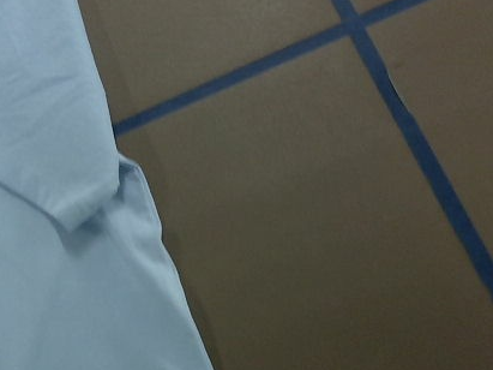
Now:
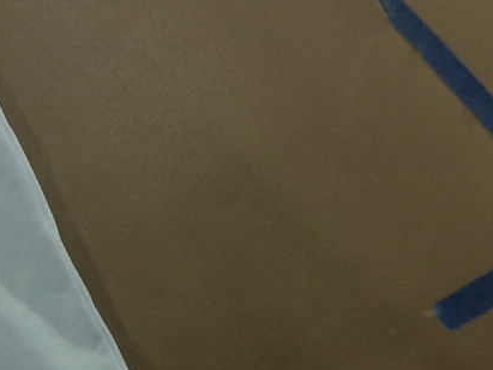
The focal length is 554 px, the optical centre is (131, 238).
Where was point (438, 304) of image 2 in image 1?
out of view
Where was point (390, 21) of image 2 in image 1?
out of view
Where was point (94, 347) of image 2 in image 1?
out of view
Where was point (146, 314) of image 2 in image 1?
out of view
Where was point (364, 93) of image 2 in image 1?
out of view
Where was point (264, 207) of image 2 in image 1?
out of view
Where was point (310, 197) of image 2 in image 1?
out of view
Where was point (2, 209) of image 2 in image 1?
out of view
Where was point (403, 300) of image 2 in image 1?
out of view
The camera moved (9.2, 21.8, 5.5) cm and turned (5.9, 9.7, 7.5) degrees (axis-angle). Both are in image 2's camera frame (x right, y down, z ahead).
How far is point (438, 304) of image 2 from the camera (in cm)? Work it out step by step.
Same point in image 1: out of view, so can't triangulate
Depth ≈ 18.0 cm
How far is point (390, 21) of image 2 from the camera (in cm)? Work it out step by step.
Same point in image 1: out of view, so can't triangulate
Depth ≈ 21.6 cm
